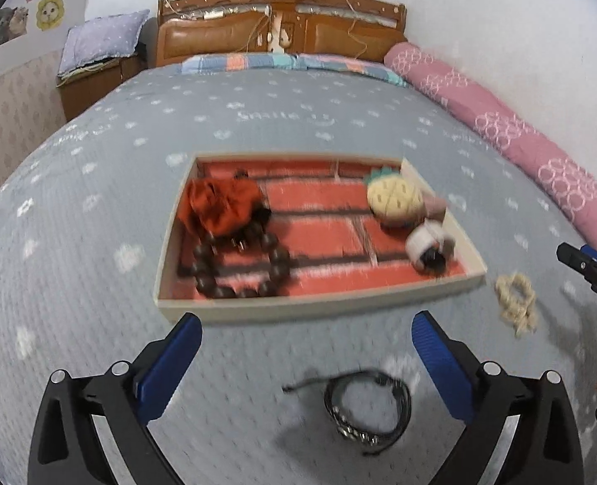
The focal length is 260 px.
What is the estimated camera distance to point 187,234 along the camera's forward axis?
0.269m

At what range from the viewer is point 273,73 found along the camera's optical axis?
1012mm

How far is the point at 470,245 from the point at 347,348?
193 millimetres

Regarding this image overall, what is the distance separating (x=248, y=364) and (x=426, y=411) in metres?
0.154

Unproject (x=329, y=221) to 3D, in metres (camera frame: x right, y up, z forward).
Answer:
(0.038, 0.025, 0.306)

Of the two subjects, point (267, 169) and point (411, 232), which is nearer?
point (411, 232)

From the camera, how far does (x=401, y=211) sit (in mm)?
250

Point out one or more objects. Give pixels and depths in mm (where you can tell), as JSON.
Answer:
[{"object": "red scrunchie", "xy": [222, 203], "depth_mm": 232}, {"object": "cushion", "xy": [97, 57]}, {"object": "dark bead bracelet", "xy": [239, 269]}, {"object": "white band", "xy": [424, 242]}, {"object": "black cord bracelet", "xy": [368, 407]}, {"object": "shallow box", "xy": [314, 307], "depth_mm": 202}]

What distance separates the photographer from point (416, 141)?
0.546m

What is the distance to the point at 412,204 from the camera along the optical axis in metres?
0.249

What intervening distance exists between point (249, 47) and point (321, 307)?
1.736 meters

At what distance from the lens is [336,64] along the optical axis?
3.908ft

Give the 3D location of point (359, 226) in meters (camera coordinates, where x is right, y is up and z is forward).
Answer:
(0.073, 0.019, 0.306)

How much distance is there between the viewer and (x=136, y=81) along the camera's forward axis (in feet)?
3.172

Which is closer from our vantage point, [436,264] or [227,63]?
[436,264]

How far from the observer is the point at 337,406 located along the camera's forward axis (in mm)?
165

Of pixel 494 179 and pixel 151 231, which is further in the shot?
pixel 494 179

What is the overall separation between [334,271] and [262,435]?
0.547 feet
